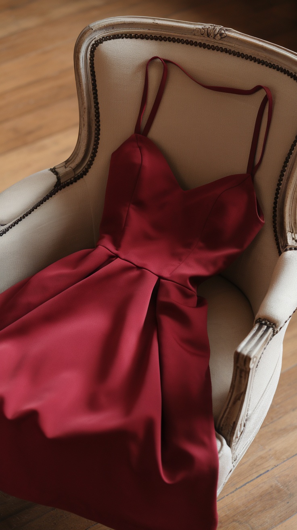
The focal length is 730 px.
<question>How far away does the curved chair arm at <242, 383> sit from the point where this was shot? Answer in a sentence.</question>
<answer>From the lens, the curved chair arm at <242, 383> is about 1.56 metres away.</answer>
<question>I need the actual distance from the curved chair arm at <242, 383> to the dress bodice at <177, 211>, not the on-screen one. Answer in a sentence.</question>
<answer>Measured in 3D, the distance from the curved chair arm at <242, 383> to the dress bodice at <177, 211> is 0.52 metres.</answer>
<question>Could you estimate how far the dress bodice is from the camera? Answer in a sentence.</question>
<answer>The estimated depth of the dress bodice from the camera is 1.88 metres.</answer>
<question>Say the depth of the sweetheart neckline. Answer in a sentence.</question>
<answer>The depth of the sweetheart neckline is 1.91 metres.</answer>
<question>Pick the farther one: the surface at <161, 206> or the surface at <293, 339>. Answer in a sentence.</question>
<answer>Seen from the camera, of the surface at <161, 206> and the surface at <293, 339> the further one is the surface at <293, 339>.</answer>
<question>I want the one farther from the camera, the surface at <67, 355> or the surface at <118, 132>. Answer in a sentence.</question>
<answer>For the surface at <67, 355> versus the surface at <118, 132>, the deeper object is the surface at <118, 132>.</answer>
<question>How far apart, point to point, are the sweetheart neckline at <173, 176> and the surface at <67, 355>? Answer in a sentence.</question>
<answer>Measured point to point, the sweetheart neckline at <173, 176> and the surface at <67, 355> are 0.56 metres apart.</answer>
